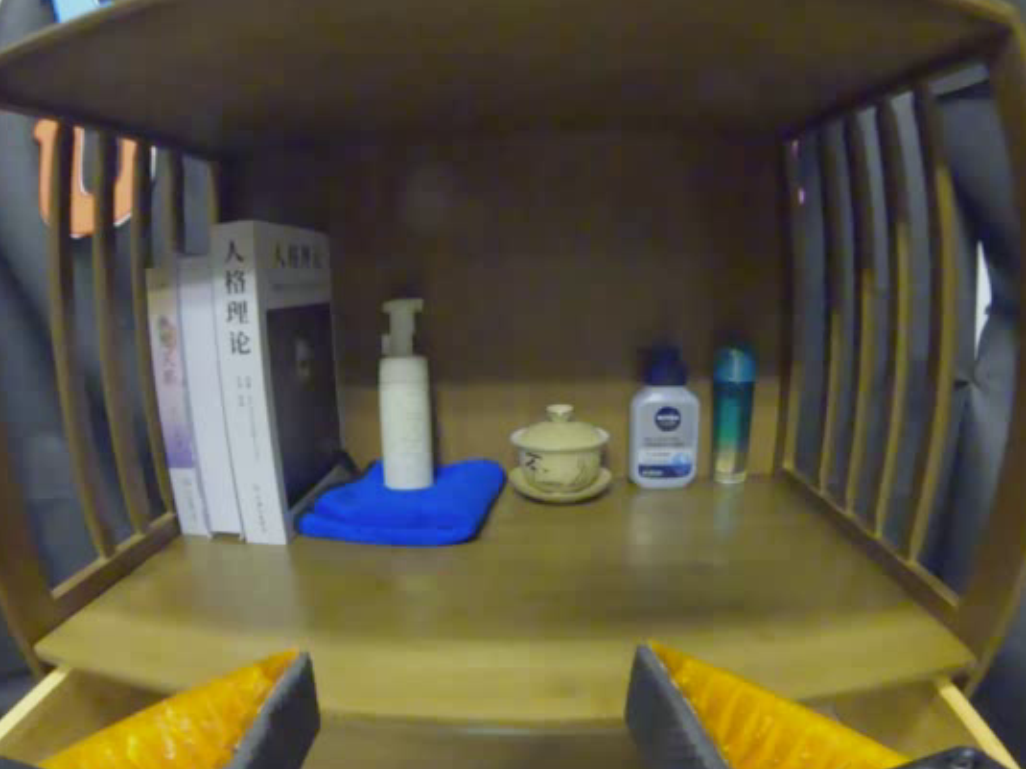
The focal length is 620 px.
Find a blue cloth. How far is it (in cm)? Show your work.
Pixel: (361, 514)
Edges: (315, 503), (491, 503)
Size in pixels = 491 - 315 = 176 px
True size ≈ 13.9 cm
Depth = focal length * true size / size in pixels = 620 * 13.9 / 176 = 49.0 cm
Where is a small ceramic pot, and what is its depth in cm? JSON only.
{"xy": [557, 447], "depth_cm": 50.0}
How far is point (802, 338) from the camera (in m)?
0.498
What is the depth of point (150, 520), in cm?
42.5
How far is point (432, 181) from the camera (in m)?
0.530
